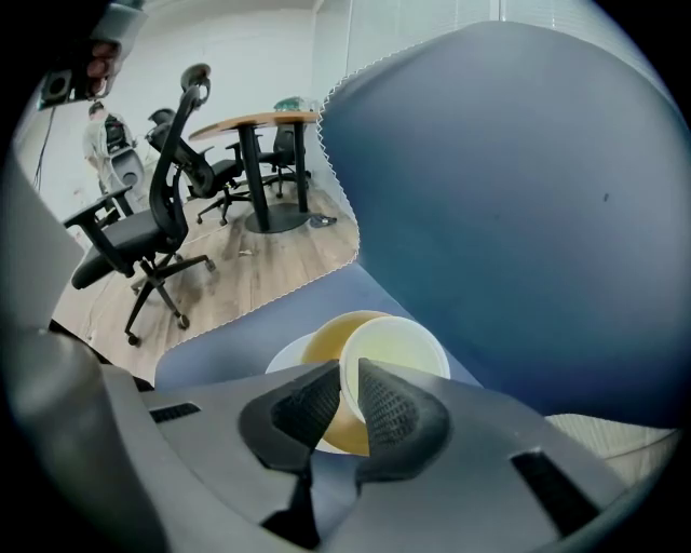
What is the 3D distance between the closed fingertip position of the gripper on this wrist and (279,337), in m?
0.130

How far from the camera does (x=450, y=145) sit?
4.10 inches

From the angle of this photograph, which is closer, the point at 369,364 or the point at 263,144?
the point at 369,364

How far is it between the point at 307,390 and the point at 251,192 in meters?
1.280

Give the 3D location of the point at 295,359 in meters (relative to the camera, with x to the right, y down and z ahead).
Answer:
(-0.060, 0.088, 0.167)

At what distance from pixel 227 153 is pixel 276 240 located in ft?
5.737

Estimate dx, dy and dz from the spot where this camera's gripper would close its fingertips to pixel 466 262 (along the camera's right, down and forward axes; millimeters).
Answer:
(118, -69, 30)

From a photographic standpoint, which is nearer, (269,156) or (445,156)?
(445,156)

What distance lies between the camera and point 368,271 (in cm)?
27.2

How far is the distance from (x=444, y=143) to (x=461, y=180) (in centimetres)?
3.7

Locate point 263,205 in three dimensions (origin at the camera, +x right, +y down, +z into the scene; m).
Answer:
(-0.624, -0.537, 1.067)

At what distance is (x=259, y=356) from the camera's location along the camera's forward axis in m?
0.180

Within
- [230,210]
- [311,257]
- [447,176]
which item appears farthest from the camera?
[230,210]

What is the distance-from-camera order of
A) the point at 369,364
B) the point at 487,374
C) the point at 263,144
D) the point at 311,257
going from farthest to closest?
1. the point at 263,144
2. the point at 311,257
3. the point at 487,374
4. the point at 369,364

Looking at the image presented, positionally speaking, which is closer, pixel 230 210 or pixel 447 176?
pixel 447 176

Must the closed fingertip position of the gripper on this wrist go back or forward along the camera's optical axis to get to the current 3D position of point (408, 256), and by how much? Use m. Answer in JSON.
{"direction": "forward", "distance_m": 0.084}

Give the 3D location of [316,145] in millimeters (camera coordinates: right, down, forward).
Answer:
(-386, -1580, 1612)

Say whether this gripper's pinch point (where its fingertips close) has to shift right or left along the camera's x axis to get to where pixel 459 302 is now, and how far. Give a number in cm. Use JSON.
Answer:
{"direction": "right", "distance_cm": 12.3}

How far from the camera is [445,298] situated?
0.554ft

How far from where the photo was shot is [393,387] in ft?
0.240

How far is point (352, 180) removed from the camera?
0.625 feet

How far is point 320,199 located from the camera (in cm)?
165.5

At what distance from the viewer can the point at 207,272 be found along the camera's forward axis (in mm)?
849

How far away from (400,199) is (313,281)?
184 mm

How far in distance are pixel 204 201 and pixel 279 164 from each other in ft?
3.433

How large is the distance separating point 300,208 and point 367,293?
4.527 feet

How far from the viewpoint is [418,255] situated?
179 mm
